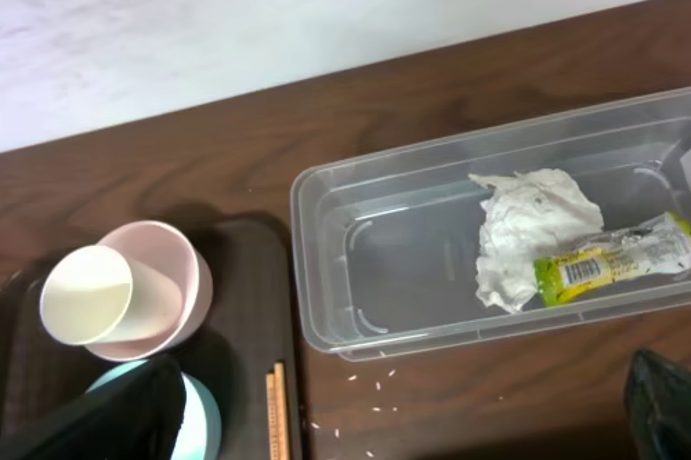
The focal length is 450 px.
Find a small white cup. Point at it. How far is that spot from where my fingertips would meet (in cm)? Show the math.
Where the fingertips would meet: pixel (394, 393), depth ≈ 9.5 cm
Small white cup: pixel (109, 300), depth ≈ 34.1 cm
Ahead = object depth - fingertip depth = 34.1 - 9.5 = 24.6 cm
Right of the fingertips ≈ -21.8 cm
Down from the fingertips ≈ 2.0 cm
Distance = sqrt(ahead^2 + right^2 + down^2) = sqrt(24.6^2 + (-21.8)^2 + 2.0^2) = 32.9 cm
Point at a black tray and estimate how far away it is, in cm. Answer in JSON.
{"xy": [42, 370], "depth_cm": 41.9}
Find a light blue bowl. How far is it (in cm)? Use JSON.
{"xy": [198, 442], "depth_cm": 37.3}
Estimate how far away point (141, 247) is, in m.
0.402
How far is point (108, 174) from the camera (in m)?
0.479
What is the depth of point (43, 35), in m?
0.375
